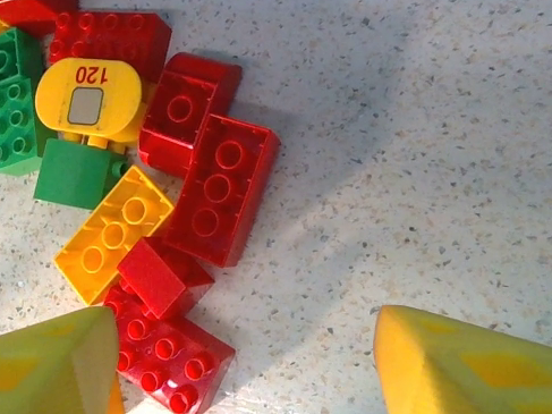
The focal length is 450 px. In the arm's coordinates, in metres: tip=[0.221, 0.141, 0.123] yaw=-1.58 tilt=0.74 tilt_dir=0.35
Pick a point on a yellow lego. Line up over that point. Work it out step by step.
Yellow lego: pixel (135, 208)
Going straight down, the gripper lands at: (322, 296)
Gap right in the picture: about -0.085 m
Gap up in the picture: about 0.041 m
Picture right, in the arm's axes = (cos(yaw), sin(yaw)) = (cos(-1.58), sin(-1.58)) = (-0.009, -1.000)
Picture up, in the arm's axes = (-sin(yaw), cos(yaw)) = (1.000, -0.009)
Move = gap right * picture right + gap up * picture up = -0.085 * (-0.009, -1.000) + 0.041 * (1.000, -0.009) = (0.042, 0.085) m
Goal = tip + move = (0.221, 0.141) + (0.042, 0.085) = (0.263, 0.226) m
Distance to move = sqrt(0.042^2 + 0.085^2) = 0.095 m
Lined up before the move (within 0.02 m)? 0.095 >= 0.02, so no
